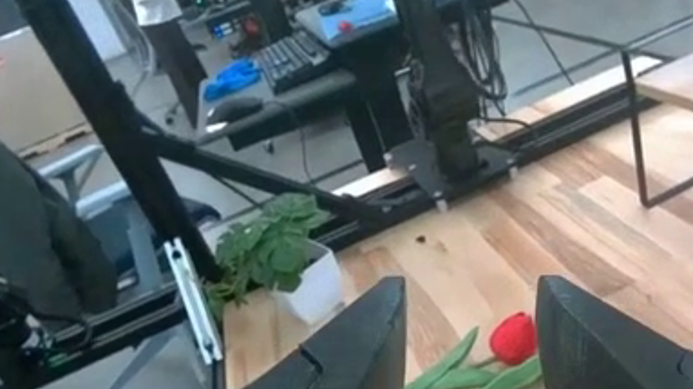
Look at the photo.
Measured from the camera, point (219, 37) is three hundred ninety-six centimetres away.
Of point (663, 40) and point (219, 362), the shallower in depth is point (219, 362).
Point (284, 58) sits one hundred forty-nine centimetres from the camera.
